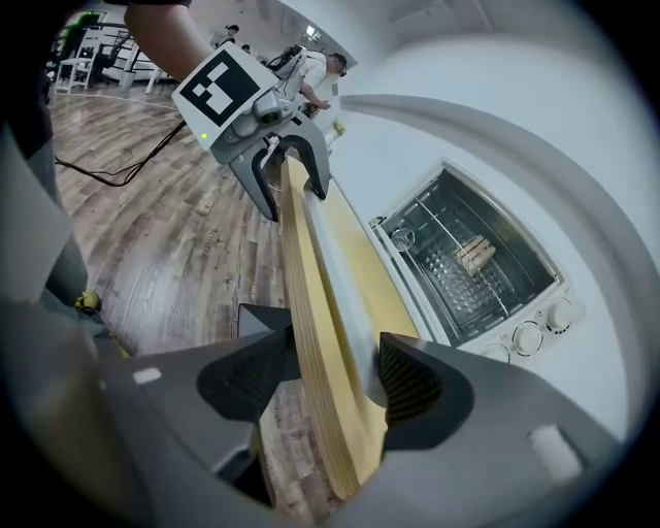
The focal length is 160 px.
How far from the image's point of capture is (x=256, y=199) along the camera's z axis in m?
0.163

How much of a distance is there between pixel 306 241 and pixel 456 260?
49.7 cm

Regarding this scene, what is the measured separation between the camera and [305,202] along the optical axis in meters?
0.239

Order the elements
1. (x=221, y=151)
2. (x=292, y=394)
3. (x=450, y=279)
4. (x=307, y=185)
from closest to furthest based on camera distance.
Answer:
(x=221, y=151)
(x=307, y=185)
(x=450, y=279)
(x=292, y=394)

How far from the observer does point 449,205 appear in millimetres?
372

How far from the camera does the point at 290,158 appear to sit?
370 millimetres

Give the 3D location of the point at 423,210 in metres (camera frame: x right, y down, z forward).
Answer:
(0.253, -0.131, 0.377)

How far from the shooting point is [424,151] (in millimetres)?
731

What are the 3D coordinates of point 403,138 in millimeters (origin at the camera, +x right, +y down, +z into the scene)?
(515, -842, 871)

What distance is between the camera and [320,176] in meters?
0.184

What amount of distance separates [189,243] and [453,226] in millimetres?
1230

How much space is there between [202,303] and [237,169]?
0.758 metres

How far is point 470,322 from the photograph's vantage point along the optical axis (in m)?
0.333

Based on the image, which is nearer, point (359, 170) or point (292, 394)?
point (292, 394)

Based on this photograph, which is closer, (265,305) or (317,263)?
(317,263)

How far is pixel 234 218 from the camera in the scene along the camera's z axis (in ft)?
3.445

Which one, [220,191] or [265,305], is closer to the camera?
[265,305]

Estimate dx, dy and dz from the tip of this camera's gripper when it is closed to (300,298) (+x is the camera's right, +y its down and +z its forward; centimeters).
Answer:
(-2.0, -1.7, 3.2)

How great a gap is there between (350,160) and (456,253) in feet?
4.218

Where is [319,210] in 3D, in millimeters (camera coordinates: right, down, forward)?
(-13, -59, 187)

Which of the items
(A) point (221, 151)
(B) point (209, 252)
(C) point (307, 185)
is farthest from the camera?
(B) point (209, 252)

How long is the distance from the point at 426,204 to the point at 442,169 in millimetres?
100

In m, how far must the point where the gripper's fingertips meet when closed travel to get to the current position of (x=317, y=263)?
0.072

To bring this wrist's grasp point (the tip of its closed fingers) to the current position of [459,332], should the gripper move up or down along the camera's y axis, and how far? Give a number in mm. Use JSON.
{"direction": "down", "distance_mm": 149}

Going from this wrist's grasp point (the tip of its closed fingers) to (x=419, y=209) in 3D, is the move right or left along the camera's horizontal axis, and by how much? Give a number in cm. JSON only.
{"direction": "right", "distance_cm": 24.3}

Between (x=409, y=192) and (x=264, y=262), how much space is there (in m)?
0.958

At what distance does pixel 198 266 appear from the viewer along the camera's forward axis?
0.685m
